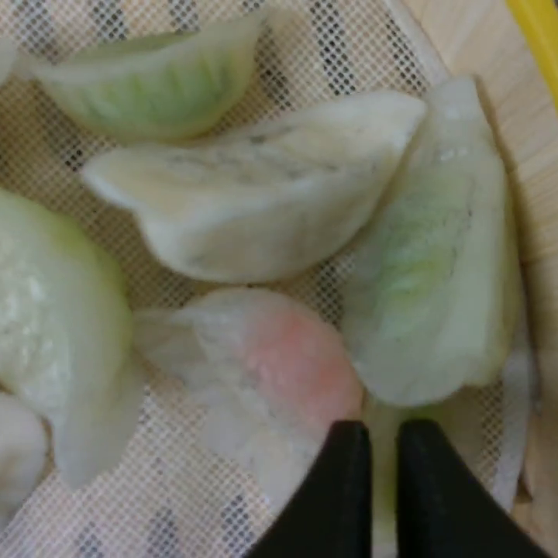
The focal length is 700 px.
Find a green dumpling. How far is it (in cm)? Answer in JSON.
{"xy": [429, 272], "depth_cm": 11.9}
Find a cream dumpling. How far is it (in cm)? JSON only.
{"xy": [258, 209], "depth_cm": 11.1}
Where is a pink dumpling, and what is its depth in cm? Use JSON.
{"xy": [283, 365], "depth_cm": 12.2}
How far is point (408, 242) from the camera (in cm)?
12.1
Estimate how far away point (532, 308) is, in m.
0.13
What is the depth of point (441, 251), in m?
0.12
